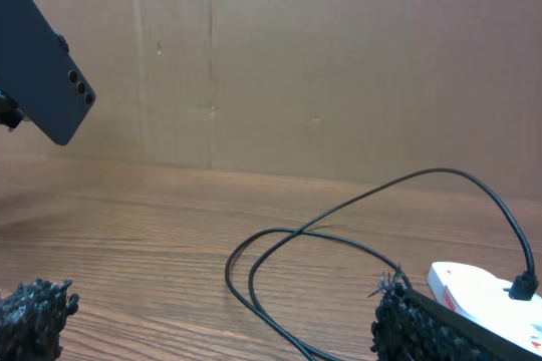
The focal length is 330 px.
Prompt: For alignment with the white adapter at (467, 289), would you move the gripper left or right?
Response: Right.

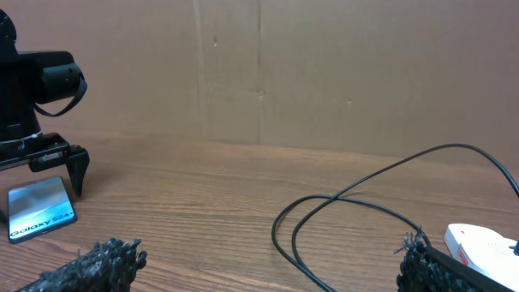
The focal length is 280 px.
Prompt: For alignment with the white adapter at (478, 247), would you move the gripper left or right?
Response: Right.

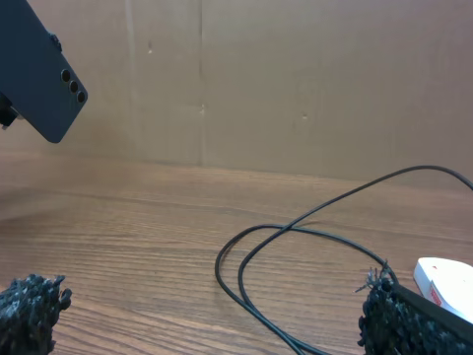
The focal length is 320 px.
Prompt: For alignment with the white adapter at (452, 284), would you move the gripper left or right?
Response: Right.

